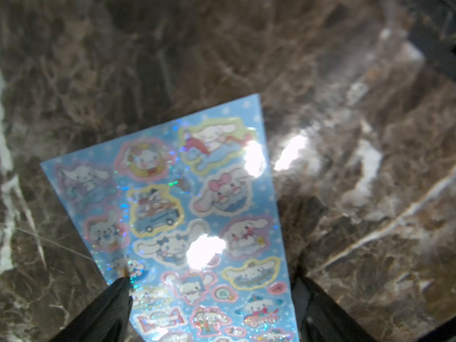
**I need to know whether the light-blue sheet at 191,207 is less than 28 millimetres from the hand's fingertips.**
No

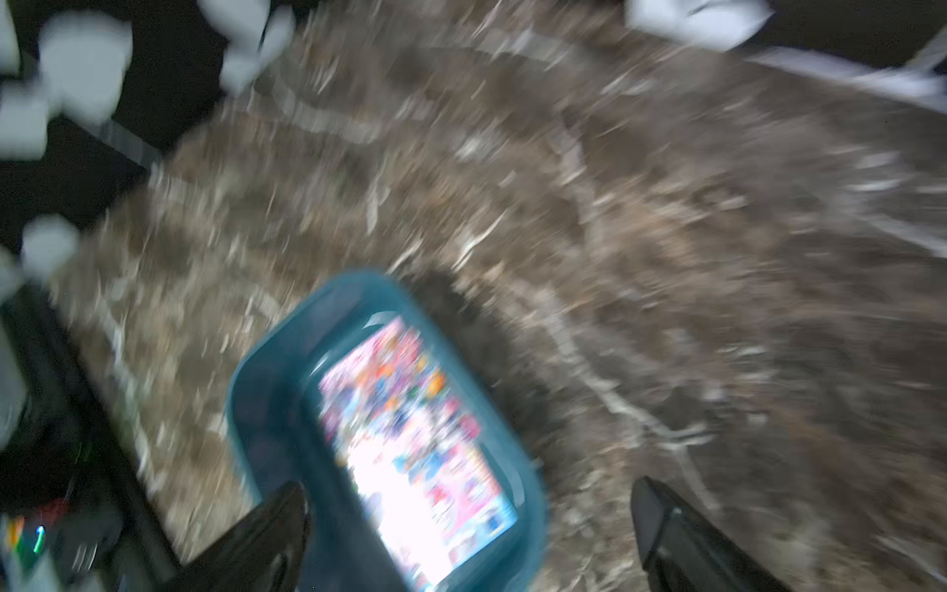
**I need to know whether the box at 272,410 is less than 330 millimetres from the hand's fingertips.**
Yes

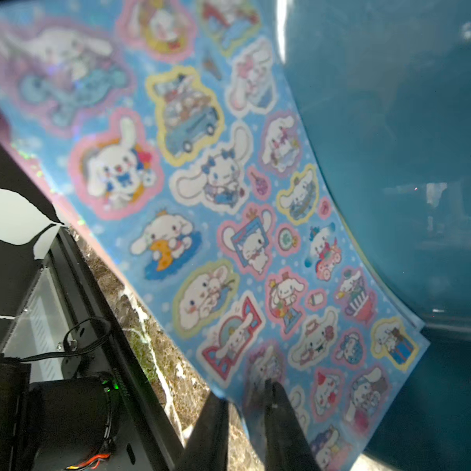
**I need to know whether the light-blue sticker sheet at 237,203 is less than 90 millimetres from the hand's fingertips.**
Yes

